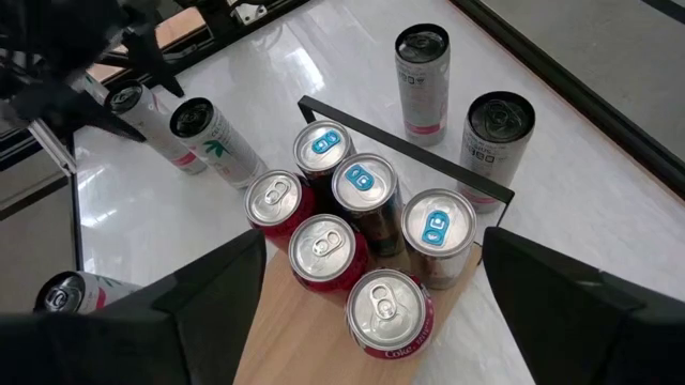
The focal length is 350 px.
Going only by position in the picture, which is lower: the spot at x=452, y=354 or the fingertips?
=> The spot at x=452, y=354.
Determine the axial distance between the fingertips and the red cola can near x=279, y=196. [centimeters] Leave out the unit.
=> 18.5
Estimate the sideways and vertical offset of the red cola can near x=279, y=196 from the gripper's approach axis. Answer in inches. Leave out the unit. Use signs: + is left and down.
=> 2.5, 2.1
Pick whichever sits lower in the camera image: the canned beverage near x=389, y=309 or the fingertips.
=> The canned beverage near x=389, y=309.
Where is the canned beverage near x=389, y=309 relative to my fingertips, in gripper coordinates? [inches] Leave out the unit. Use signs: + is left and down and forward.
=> -0.9, 4.1, 4.0
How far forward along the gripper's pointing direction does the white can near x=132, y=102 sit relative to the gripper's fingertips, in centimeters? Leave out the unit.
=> 34.2
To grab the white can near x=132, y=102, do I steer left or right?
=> left
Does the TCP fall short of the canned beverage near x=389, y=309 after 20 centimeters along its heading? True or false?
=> False.
